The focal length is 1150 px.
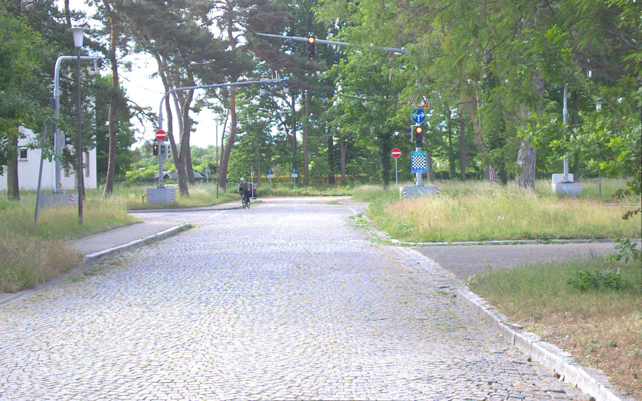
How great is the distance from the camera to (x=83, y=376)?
29.8ft

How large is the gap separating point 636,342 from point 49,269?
10859 mm

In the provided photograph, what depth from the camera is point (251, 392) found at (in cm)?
815

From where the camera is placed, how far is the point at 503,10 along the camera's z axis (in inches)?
584

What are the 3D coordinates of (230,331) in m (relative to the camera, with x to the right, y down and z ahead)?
(-0.87, 1.32, 11.26)

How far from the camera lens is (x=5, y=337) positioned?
37.5ft

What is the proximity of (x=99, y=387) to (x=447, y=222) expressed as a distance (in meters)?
19.7

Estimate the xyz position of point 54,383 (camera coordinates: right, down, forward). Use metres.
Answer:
(-1.98, 1.39, 8.57)

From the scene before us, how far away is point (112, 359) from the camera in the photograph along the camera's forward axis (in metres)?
9.53

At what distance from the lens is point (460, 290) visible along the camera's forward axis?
15.9 metres

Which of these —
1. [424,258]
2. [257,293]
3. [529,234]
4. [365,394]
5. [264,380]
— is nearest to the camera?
[365,394]

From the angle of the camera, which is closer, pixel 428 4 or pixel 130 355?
pixel 130 355

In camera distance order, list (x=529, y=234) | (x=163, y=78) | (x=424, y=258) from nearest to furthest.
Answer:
(x=424, y=258)
(x=529, y=234)
(x=163, y=78)

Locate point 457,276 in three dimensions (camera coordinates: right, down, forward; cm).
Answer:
(220, 126, 1818)

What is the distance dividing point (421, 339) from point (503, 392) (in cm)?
305

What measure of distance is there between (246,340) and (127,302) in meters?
3.80

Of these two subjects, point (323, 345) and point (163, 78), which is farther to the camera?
point (163, 78)

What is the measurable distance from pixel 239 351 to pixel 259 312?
2812mm

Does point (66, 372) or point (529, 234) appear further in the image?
point (529, 234)

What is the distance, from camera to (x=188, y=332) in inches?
449

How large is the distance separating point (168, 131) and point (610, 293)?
51.9m

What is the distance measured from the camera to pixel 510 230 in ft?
87.4

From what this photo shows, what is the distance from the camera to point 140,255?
76.4ft
